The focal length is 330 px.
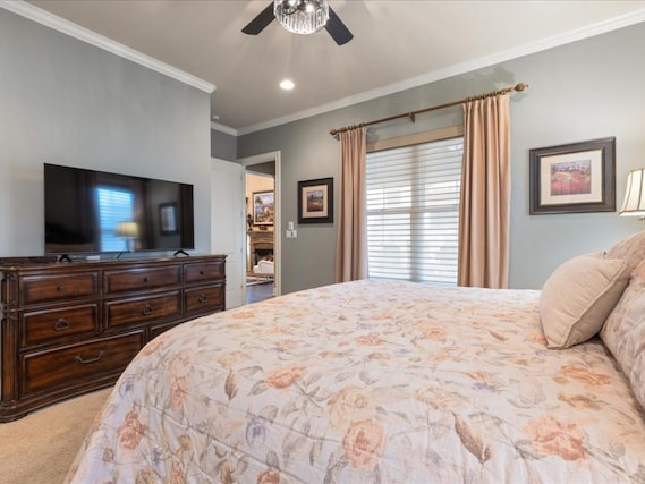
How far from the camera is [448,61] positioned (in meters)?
3.01

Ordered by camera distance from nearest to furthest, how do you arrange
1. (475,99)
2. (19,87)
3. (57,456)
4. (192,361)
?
(192,361) → (57,456) → (19,87) → (475,99)

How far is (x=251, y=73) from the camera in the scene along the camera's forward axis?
329 centimetres

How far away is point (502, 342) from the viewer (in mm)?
964

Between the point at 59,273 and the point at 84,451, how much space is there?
1596mm

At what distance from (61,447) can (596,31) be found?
443cm

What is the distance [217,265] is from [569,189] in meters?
3.12

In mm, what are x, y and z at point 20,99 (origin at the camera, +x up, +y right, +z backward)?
(1016, -2139, -2437)

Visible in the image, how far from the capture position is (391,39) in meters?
2.67

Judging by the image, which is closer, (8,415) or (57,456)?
(57,456)

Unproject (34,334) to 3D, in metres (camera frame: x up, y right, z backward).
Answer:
(-0.58, -1.78, -2.12)

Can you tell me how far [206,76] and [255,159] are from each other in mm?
1499

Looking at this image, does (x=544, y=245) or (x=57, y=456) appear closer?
(x=57, y=456)

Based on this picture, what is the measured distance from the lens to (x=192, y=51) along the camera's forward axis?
9.62 ft

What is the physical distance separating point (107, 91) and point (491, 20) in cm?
314

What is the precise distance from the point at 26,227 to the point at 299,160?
9.12ft

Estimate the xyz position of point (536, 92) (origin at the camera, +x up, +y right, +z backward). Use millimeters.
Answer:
(1263, 1809, -2713)

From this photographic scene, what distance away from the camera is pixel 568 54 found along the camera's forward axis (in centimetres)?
258

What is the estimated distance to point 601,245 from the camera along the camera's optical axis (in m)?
2.45

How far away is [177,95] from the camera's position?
11.0ft

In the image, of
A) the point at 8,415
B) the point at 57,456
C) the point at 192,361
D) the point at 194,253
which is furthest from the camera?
the point at 194,253

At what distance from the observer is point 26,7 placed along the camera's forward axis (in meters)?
2.40

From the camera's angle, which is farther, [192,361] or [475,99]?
[475,99]
